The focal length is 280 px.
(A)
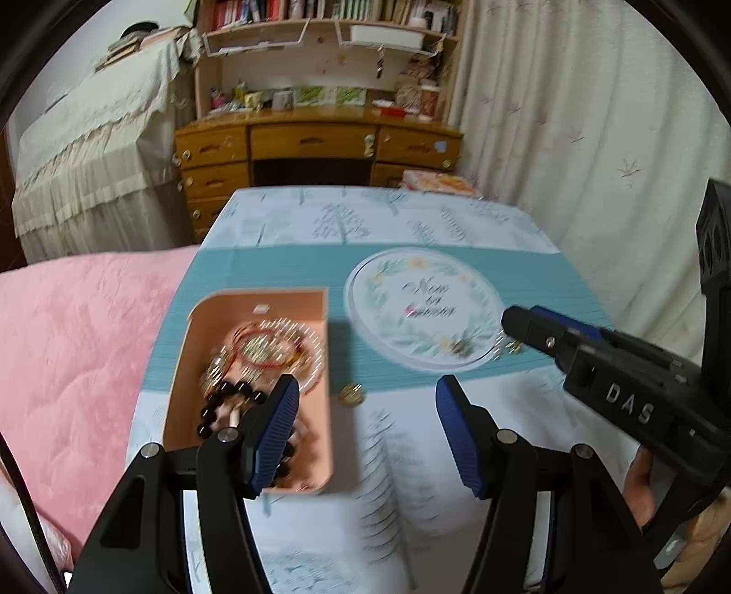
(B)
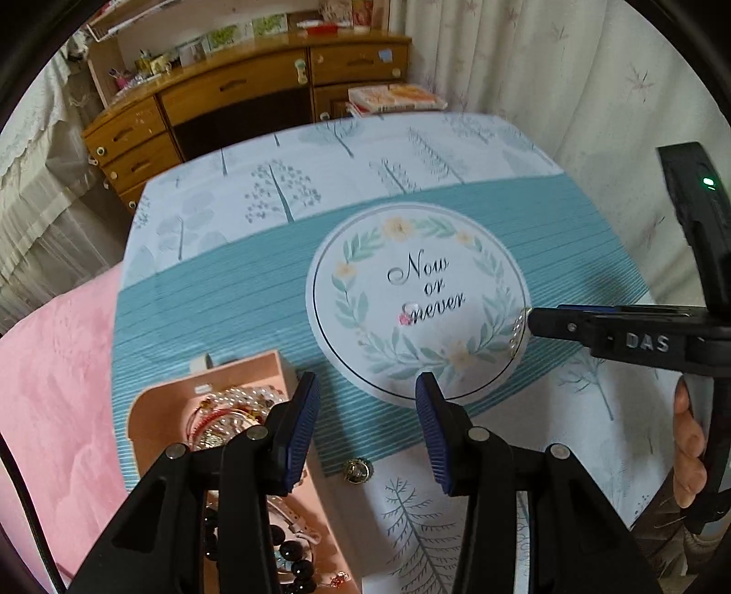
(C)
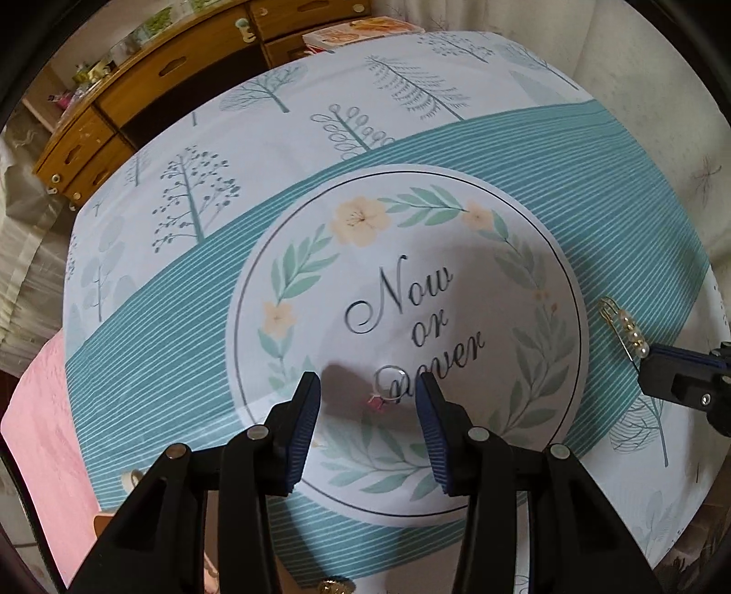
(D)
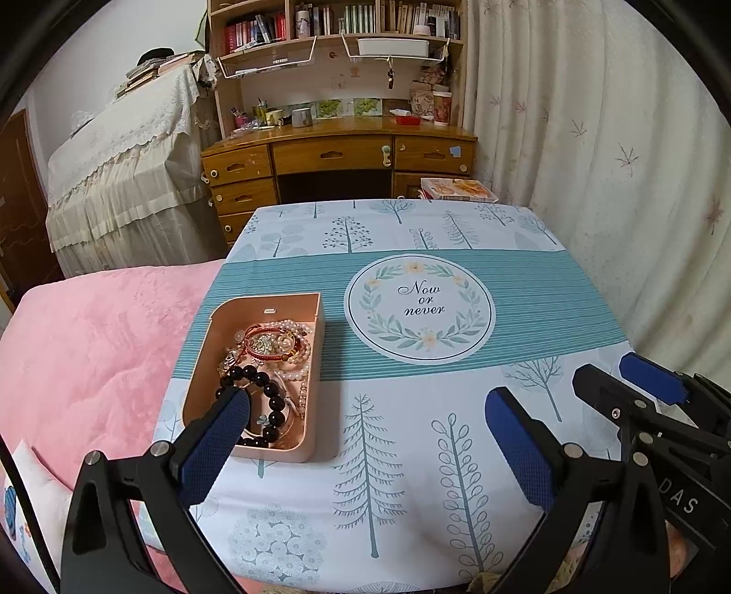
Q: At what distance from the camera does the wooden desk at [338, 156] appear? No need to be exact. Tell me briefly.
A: Close to 99 cm.
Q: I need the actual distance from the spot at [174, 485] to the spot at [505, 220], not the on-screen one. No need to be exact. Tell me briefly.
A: About 64 cm apart.
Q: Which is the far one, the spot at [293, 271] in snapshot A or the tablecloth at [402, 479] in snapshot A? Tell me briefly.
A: The spot at [293, 271] in snapshot A, I'd say.
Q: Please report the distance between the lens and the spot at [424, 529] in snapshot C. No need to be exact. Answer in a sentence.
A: The depth is 11 cm.
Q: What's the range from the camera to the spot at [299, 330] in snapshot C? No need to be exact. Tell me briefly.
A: Depth: 14 cm.
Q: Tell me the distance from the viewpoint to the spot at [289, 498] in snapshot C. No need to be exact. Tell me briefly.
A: About 12 cm.
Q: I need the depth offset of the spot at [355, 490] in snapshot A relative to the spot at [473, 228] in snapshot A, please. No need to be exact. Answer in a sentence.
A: I'd say -29 cm.
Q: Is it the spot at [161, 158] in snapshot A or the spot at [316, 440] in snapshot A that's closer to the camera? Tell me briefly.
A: Closer: the spot at [316, 440] in snapshot A
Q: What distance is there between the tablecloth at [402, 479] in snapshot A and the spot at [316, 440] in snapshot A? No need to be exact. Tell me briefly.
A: Estimated: 8 cm.
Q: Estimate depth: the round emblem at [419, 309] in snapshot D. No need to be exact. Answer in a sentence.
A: I'd estimate 36 cm.
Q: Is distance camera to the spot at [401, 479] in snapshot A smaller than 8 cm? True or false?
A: False.
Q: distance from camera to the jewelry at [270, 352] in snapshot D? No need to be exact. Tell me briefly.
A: Somewhere near 29 cm.
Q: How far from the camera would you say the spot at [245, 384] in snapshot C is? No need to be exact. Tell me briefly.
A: Somewhere near 14 cm.
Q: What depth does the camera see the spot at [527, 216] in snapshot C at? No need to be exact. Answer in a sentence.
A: That's 14 cm.
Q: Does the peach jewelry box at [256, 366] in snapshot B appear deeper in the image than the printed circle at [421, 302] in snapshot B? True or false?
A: False.
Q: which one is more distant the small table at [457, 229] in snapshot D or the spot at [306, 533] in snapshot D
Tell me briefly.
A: the small table at [457, 229] in snapshot D
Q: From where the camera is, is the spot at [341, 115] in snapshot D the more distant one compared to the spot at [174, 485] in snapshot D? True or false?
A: True.
